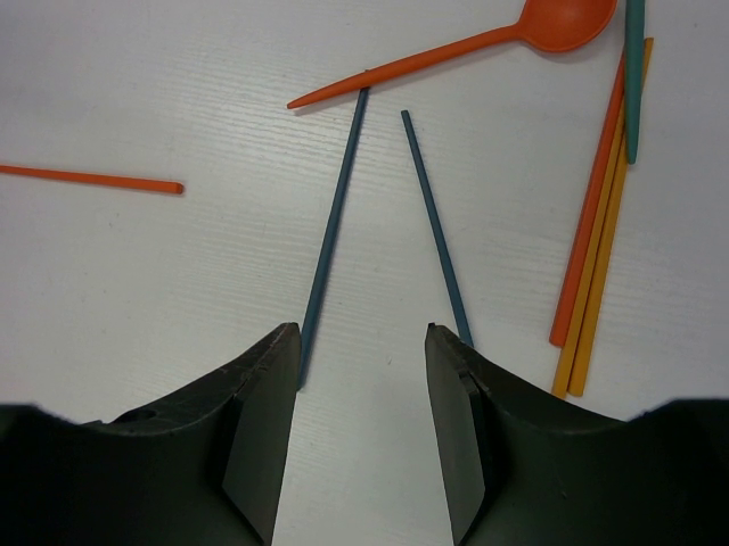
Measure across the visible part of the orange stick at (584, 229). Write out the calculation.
Real size ≈ 14.7 cm
Endpoints: (556, 344), (624, 66)
Size in the image = √((624 - 556)² + (344 - 66)²) = 286 px
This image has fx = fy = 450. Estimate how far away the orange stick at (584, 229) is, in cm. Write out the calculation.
Depth = focal length · real size / size in the image = 450 · 14.7 / 286 = 23.1 cm
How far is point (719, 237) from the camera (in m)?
0.221
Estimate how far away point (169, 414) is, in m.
0.074
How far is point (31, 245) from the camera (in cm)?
29.2
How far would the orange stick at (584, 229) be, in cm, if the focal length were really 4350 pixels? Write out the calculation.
Depth = focal length · real size / size in the image = 4350 · 14.7 / 286 = 223.6 cm
